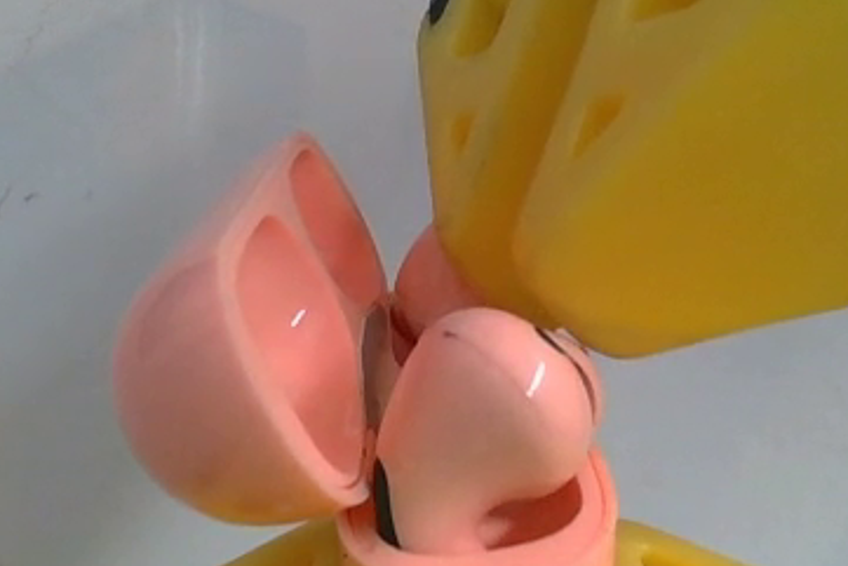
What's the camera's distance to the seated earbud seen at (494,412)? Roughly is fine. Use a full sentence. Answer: From the lens, the seated earbud seen at (494,412) is about 7 cm away.
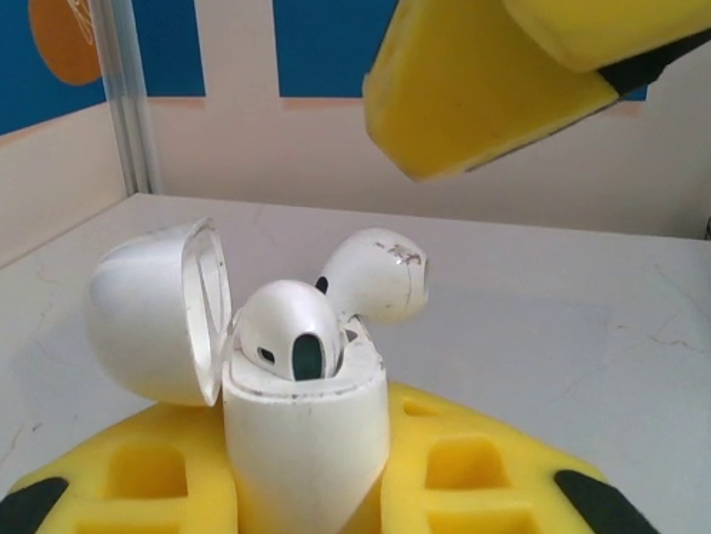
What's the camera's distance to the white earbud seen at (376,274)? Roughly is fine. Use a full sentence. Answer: From the lens, the white earbud seen at (376,274) is about 8 cm away.
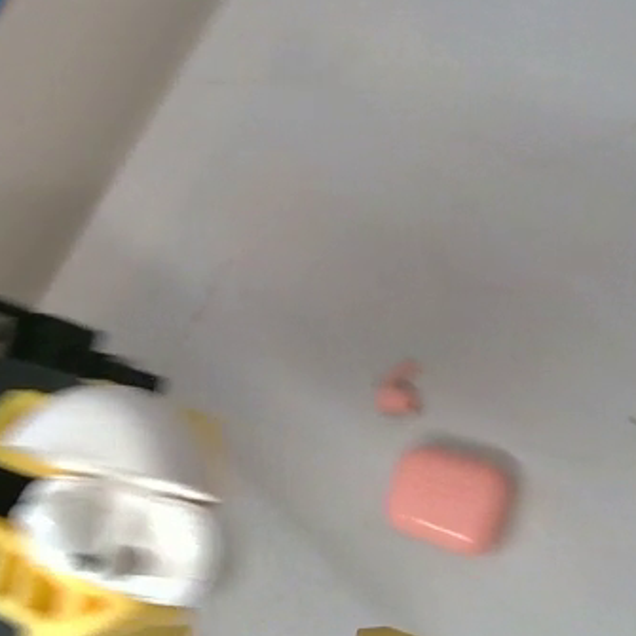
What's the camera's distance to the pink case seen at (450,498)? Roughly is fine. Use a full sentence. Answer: From the lens, the pink case seen at (450,498) is about 35 cm away.
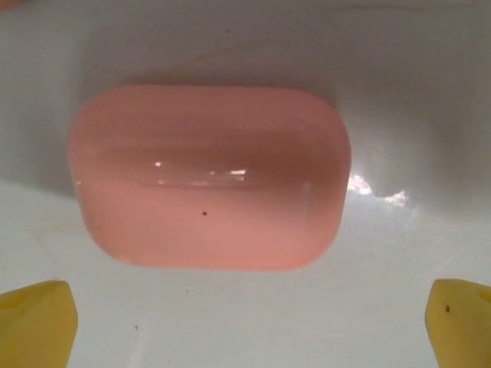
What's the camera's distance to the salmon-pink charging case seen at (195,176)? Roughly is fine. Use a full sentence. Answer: From the lens, the salmon-pink charging case seen at (195,176) is about 8 cm away.
